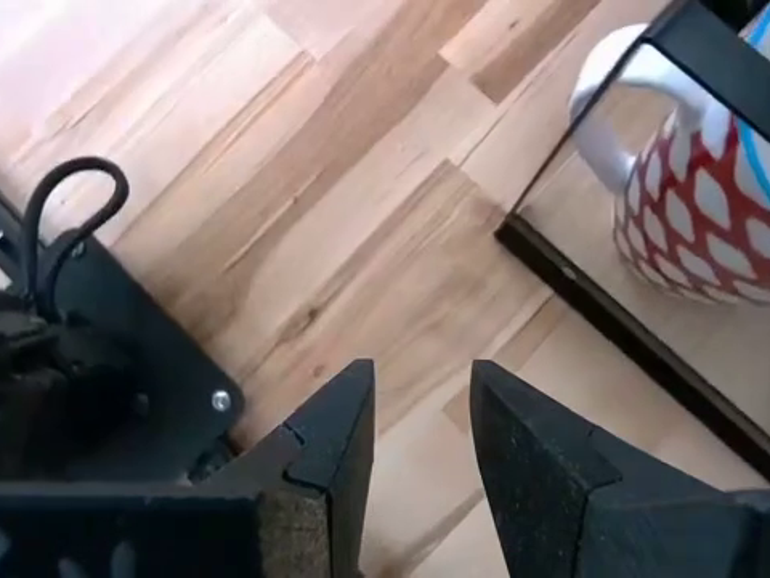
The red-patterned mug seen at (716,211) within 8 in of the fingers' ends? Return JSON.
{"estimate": true}
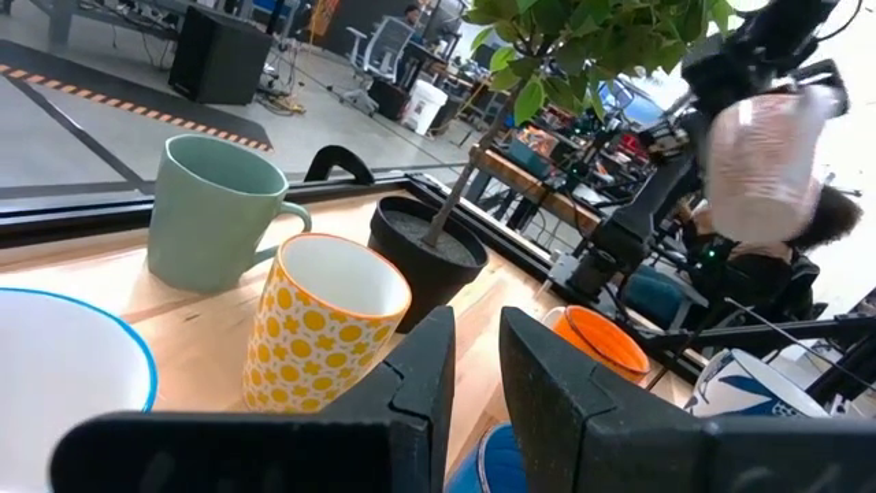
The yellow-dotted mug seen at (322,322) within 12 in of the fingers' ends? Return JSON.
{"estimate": true}
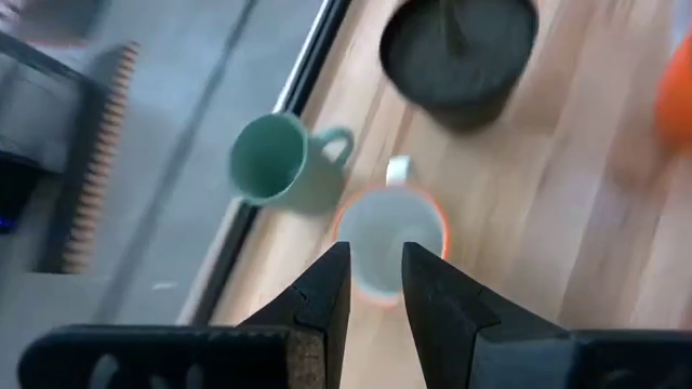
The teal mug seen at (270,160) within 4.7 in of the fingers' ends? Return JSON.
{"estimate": false}
